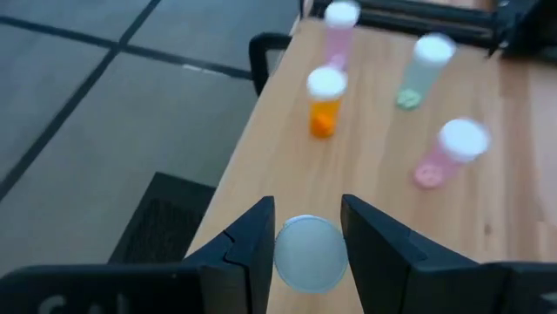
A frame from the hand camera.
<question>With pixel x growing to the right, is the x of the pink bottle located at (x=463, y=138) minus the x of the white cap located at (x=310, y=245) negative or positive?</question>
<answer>positive</answer>
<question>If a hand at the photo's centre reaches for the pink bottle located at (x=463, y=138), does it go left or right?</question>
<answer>right</answer>
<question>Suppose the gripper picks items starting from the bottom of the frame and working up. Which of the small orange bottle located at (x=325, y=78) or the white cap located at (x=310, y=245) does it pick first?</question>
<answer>the white cap</answer>
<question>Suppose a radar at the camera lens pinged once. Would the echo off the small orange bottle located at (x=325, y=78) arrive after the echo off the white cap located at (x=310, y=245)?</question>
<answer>yes</answer>
